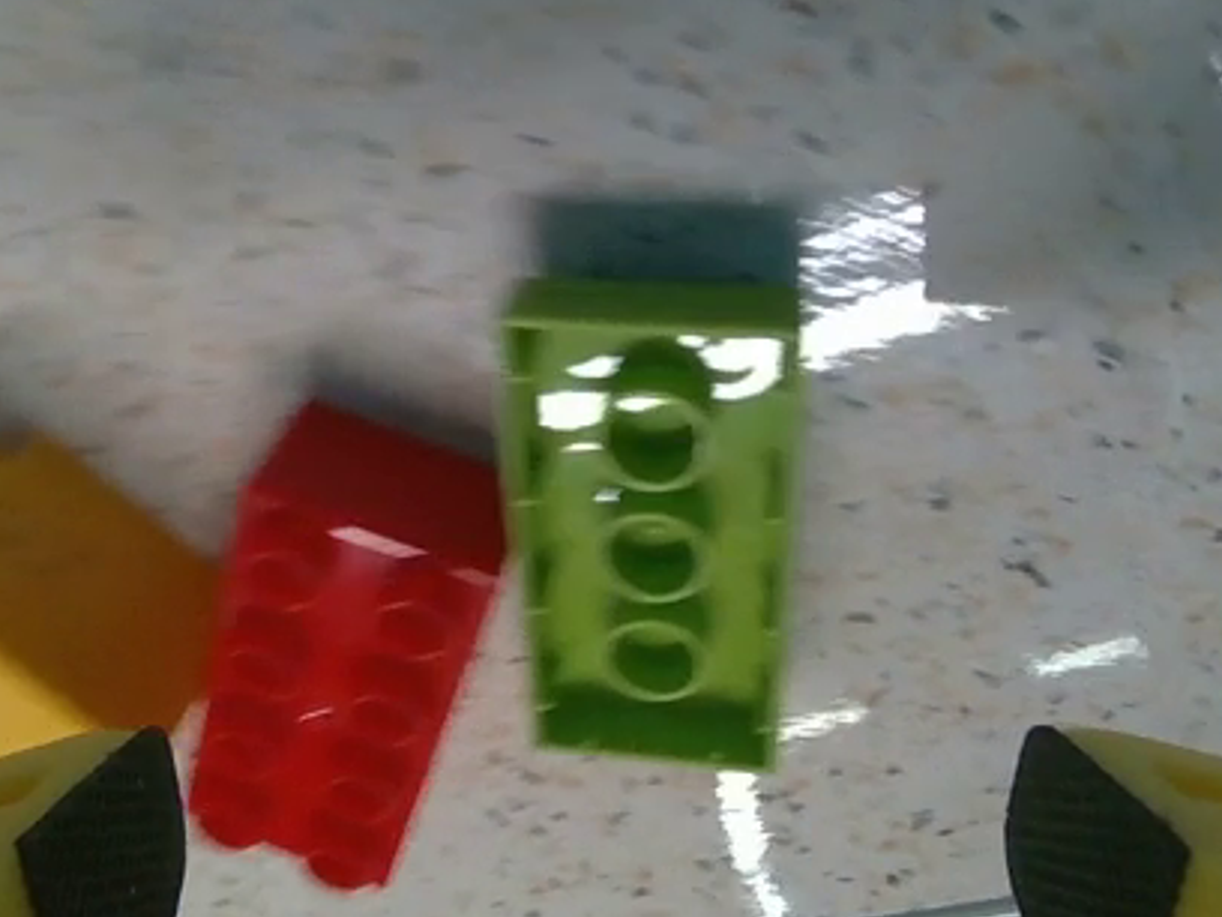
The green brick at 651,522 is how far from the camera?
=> 13.6 centimeters.
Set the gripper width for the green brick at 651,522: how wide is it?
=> 3.1 centimeters.
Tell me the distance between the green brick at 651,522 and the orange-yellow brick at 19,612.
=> 7.7 centimeters.
